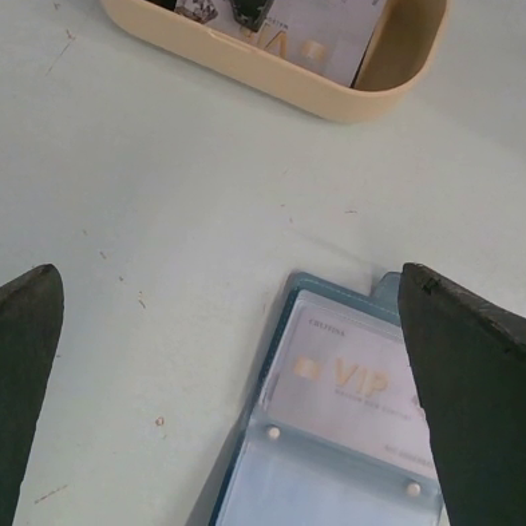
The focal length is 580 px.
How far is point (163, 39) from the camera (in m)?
0.31
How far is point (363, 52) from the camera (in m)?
0.31
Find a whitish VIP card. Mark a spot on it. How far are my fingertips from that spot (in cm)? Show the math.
Where the fingertips would meet: pixel (229, 275), depth ≈ 14.9 cm
Whitish VIP card: pixel (340, 395), depth ≈ 27.1 cm
Ahead = object depth − fingertip depth = 27.1 − 14.9 = 12.2 cm
Right of the fingertips ≈ 5.1 cm
Down from the fingertips ≈ 7.1 cm
Distance = √(ahead² + right² + down²) = √(12.2² + 5.1² + 7.1²) = 15.0 cm
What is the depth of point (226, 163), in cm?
31.0
